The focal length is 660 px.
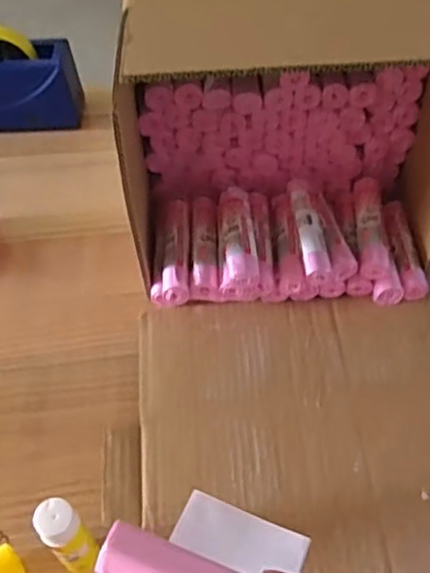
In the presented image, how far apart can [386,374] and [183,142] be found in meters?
0.316

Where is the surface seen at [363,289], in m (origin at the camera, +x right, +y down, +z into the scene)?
(0.157, 0.003, 0.690)

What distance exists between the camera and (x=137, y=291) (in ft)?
2.319

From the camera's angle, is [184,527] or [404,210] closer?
[184,527]

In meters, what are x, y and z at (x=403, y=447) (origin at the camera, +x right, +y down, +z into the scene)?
(0.171, 0.146, 0.590)

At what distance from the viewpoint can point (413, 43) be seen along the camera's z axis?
19.75 inches

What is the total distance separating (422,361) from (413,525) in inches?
6.56

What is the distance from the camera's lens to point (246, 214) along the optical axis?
684mm

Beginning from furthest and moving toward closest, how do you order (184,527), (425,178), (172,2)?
(425,178) > (172,2) > (184,527)

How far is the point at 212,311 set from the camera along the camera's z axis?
2.310 ft

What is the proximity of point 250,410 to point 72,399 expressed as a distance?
17.5cm

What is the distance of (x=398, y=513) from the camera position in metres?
0.556

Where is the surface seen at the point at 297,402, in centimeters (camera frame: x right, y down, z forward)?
(7.9, 11.1, 62.3)

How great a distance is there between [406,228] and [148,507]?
0.403 meters

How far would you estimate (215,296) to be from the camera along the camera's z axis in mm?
669

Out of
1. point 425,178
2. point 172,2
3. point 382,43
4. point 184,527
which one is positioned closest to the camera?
point 184,527

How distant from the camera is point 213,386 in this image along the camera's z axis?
0.638 meters

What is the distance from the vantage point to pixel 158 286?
0.691 metres

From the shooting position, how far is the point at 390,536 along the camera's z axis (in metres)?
0.544

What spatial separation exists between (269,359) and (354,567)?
0.682 ft

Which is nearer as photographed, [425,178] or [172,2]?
[172,2]

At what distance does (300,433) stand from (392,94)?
13.85 inches

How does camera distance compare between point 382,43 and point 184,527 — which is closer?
point 184,527
